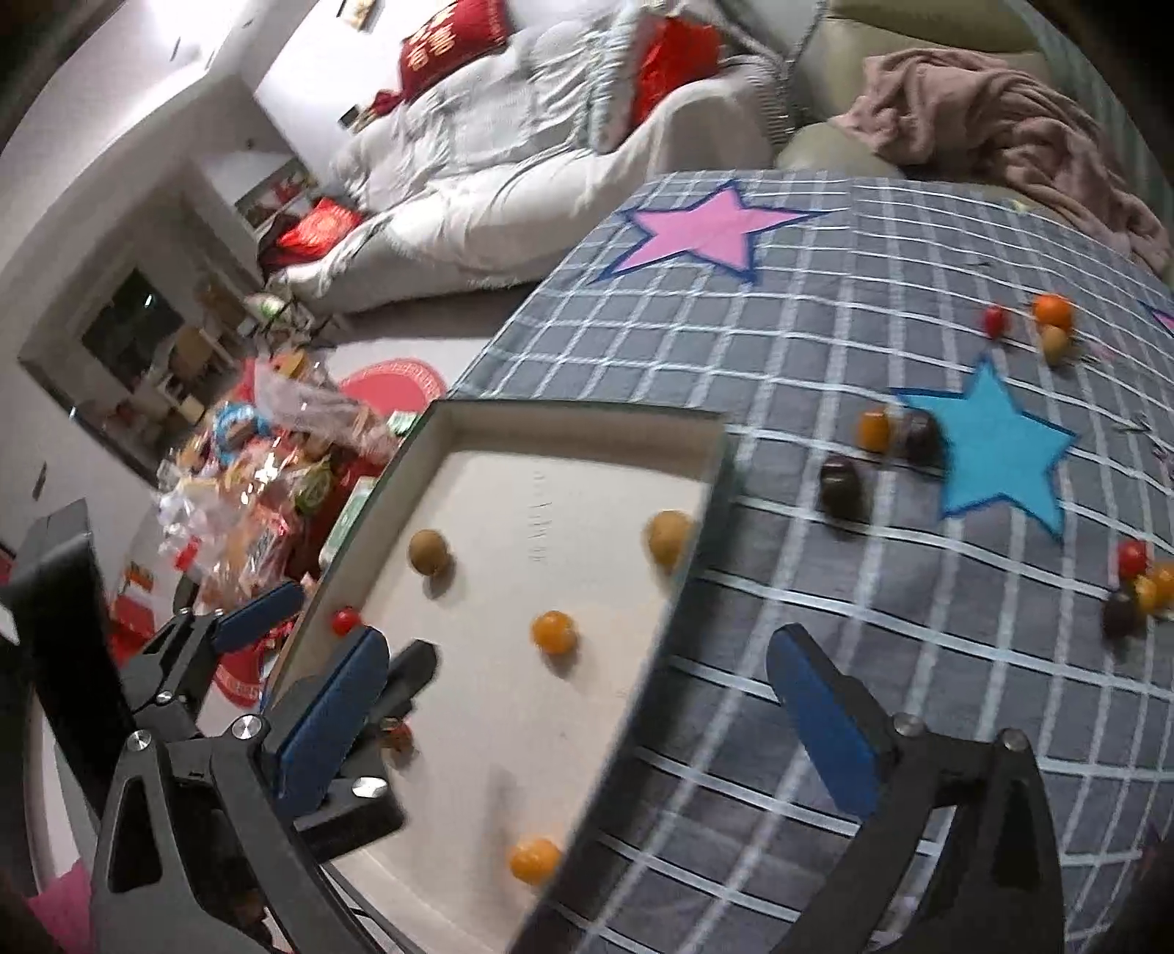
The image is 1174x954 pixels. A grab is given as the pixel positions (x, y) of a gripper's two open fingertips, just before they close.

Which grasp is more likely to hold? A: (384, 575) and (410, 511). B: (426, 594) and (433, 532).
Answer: B

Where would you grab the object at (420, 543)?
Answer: [[415, 594], [462, 527]]

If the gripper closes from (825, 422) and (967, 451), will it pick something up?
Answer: Yes

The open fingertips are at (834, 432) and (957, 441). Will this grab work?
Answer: Yes

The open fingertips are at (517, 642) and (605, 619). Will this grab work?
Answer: Yes

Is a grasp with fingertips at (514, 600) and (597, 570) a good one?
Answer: No

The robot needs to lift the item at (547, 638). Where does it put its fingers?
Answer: [[536, 672], [584, 601]]

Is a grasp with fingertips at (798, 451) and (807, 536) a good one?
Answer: No

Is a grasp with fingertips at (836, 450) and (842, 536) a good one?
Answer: Yes

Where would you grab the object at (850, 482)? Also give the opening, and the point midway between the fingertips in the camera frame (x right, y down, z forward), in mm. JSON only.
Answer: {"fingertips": [[796, 481], [880, 502]], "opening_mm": 44, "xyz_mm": [125, -5, 189]}

